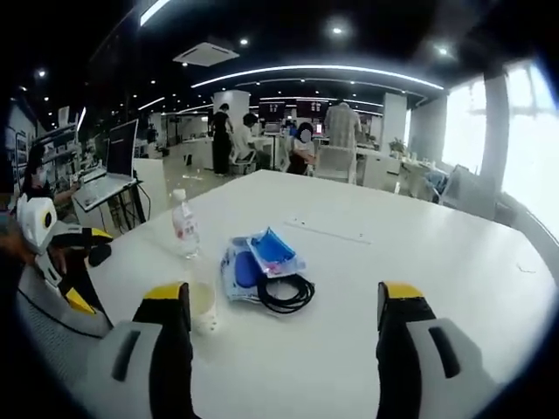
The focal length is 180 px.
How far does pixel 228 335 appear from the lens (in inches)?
9.72

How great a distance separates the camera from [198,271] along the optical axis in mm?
384

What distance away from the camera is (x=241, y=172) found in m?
3.255

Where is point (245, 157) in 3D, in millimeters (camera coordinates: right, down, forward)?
(-617, -822, 3029)

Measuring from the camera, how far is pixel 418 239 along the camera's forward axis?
516 millimetres

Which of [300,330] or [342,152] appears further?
[342,152]

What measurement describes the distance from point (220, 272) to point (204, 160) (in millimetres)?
4687

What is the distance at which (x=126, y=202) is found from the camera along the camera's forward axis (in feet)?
4.485

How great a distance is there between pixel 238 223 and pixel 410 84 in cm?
557.5

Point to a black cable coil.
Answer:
[284,294]

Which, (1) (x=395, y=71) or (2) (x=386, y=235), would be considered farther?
(1) (x=395, y=71)

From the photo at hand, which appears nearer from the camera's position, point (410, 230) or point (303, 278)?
point (303, 278)

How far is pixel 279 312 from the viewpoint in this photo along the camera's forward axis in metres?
0.291

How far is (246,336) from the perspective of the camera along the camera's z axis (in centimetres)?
25.0

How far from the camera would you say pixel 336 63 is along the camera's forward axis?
3.045 m

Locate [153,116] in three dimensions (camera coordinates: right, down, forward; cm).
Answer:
(-427.5, -296.6, 448.4)

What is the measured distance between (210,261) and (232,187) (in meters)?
0.561

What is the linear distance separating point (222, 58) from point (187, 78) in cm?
235.5
